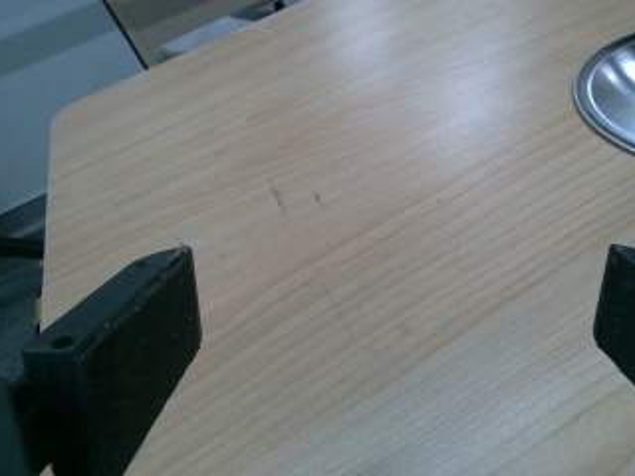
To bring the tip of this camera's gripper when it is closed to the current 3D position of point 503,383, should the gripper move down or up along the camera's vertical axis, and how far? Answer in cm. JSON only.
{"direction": "down", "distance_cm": 4.8}

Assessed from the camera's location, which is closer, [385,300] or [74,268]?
[385,300]

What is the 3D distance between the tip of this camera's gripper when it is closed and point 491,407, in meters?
0.082

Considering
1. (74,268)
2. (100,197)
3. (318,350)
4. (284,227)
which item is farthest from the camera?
(100,197)

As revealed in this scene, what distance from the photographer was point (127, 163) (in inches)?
13.27

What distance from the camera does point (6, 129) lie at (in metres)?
1.235

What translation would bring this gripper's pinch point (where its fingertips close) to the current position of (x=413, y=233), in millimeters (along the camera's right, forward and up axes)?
(30, 103, 9)

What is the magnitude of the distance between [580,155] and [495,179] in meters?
0.046

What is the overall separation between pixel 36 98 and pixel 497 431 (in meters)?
1.425

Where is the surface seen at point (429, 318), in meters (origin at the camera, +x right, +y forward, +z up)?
(0.049, 0.182, -0.035)

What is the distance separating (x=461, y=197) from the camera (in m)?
0.221

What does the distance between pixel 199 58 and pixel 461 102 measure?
0.281m

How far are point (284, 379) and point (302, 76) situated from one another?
25.7 centimetres

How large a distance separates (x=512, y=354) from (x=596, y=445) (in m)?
0.039

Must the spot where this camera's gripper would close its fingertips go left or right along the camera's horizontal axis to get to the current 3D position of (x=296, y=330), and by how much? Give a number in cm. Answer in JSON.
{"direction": "left", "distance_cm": 2.8}

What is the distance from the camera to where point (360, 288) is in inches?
7.98

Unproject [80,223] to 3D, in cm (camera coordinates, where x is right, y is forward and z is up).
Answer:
(-16.1, 30.3, 1.0)

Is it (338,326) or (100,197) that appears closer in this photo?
(338,326)

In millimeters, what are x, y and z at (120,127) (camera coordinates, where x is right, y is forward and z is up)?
(-169, 380, 95)

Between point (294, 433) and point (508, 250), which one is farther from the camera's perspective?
point (508, 250)

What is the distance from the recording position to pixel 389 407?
16.3cm

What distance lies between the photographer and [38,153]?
130.7 cm

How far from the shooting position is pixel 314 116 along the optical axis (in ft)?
1.013

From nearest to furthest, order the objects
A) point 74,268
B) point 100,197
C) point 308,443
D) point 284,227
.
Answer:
point 308,443, point 284,227, point 74,268, point 100,197

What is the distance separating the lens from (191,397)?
0.191m

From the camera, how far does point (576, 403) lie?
0.473ft

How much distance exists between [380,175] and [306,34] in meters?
0.225
